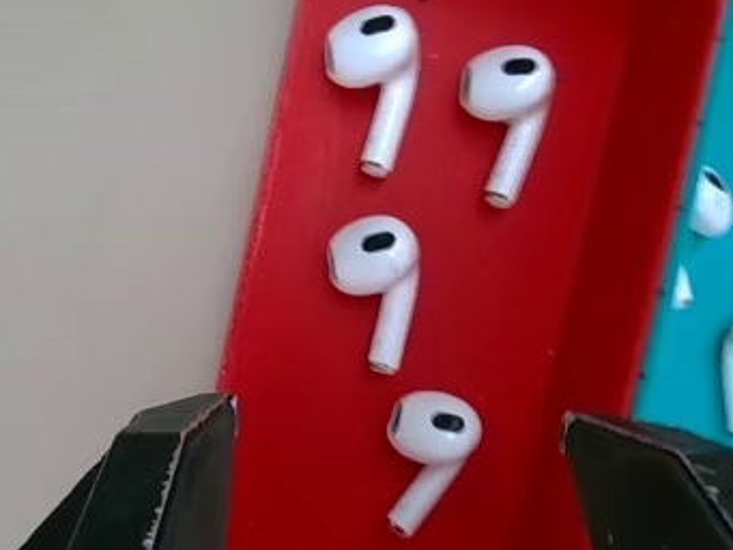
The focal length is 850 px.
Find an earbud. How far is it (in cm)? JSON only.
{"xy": [508, 80], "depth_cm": 17.1}
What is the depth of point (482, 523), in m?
0.188
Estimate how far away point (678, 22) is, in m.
0.171
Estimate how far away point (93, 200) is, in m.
0.168
